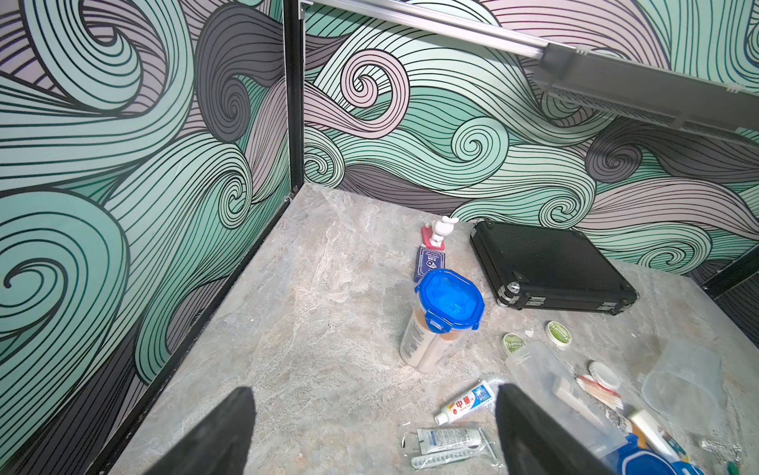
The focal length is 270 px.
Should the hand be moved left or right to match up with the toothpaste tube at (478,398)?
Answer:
right
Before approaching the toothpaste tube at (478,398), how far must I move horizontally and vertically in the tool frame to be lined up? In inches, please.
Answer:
6.1 to the right, then 11.1 down
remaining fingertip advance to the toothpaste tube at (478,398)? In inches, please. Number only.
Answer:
7.5
